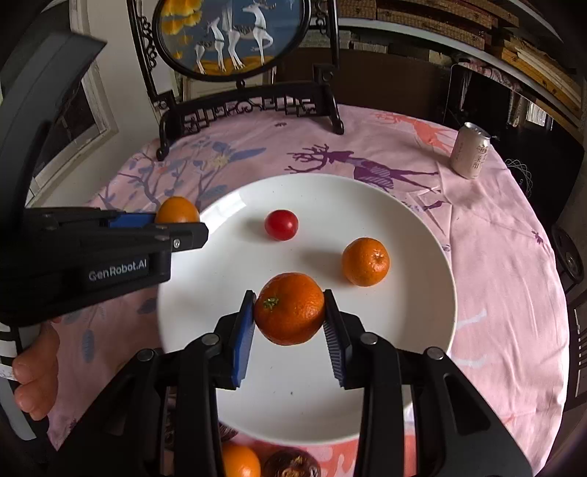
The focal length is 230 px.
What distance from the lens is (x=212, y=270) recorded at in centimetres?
20.9

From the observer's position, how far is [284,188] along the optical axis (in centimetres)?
24.9

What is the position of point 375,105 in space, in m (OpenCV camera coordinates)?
(0.401, -0.628, 0.871)

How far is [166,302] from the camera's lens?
0.163 m

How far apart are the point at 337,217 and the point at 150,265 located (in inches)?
7.74

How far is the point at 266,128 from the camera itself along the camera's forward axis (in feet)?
1.404

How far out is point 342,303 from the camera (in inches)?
7.17

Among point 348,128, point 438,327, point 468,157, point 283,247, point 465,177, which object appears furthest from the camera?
point 348,128

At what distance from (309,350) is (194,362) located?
11.8 centimetres

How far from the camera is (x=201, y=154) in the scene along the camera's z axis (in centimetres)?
37.8

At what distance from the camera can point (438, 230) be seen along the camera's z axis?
22.5 cm

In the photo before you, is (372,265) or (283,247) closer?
(372,265)

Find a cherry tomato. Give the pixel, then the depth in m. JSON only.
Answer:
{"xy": [281, 224], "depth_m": 0.210}

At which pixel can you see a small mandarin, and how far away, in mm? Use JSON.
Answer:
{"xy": [365, 261], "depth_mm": 169}

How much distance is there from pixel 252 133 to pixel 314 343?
1.299 ft

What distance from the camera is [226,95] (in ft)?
1.254

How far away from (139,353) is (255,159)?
12.71 inches

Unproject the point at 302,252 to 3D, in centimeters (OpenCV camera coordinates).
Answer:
(1.1, 1.2, 21.8)

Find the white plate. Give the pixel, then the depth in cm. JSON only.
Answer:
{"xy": [411, 306], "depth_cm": 17.0}

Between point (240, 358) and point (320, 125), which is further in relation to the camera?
point (320, 125)
